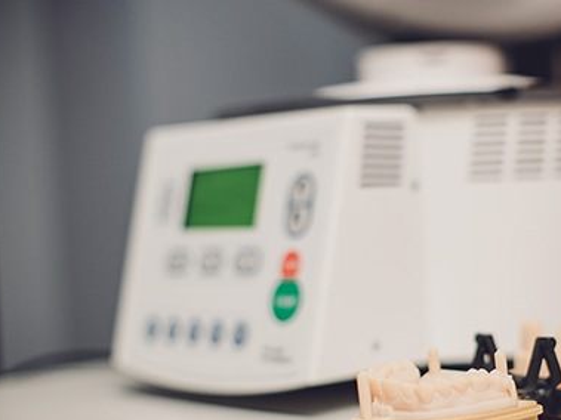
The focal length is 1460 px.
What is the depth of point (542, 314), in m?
0.71
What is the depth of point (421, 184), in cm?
71.6
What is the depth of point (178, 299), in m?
0.74
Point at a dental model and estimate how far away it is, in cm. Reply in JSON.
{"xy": [441, 413], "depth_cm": 55.1}
